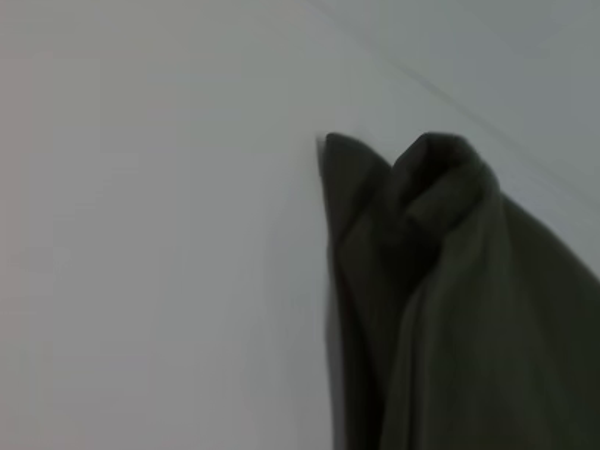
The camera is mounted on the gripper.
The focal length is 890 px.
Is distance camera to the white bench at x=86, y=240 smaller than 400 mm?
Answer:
yes
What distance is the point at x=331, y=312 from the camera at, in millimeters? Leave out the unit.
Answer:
271
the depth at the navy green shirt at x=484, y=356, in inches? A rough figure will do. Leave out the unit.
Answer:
12
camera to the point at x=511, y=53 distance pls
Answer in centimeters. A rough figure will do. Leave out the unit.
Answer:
50
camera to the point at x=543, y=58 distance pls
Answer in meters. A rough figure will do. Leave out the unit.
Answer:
0.53
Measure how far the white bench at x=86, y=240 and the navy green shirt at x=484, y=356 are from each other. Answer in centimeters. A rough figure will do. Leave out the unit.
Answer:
15
